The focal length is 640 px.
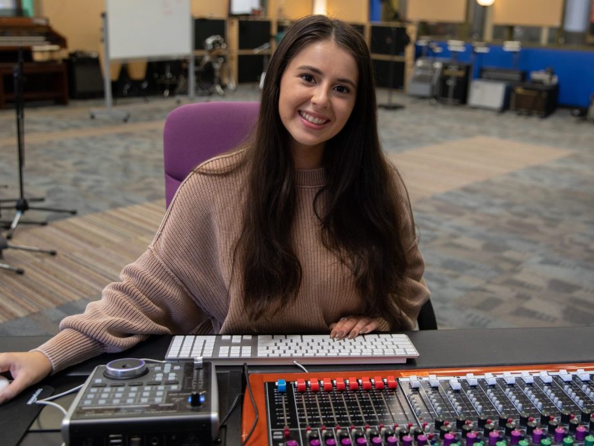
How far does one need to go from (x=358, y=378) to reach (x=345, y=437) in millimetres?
160

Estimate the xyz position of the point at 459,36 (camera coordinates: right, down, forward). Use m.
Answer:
(2.38, -2.73, 9.37)

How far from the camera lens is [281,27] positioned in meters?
10.6

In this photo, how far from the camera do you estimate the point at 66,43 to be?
7.62 m

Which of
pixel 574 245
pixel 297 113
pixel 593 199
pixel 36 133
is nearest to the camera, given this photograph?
pixel 297 113

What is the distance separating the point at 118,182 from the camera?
4.56m

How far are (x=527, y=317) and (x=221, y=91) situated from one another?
6.93 m

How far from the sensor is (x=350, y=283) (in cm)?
124

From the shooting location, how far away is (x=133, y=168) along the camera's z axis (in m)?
4.96

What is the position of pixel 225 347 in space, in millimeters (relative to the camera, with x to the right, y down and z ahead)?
(-118, 204, 1050)

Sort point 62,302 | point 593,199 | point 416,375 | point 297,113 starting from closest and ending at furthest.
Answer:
point 416,375 → point 297,113 → point 62,302 → point 593,199

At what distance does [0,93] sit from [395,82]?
5.69m

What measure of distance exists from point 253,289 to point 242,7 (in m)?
9.91

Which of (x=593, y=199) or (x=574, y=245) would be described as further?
(x=593, y=199)

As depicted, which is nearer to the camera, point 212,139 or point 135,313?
point 135,313

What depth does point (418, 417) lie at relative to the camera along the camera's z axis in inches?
33.4

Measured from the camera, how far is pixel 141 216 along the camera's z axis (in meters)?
3.82

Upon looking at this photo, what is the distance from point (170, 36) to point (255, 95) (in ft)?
6.27

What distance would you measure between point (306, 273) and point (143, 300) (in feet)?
1.02

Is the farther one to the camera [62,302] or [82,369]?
[62,302]

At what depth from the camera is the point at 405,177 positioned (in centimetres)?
494

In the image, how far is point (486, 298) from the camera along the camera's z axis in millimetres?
2908

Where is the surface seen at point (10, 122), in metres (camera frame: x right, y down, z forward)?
(-2.94, -1.03, 6.54)
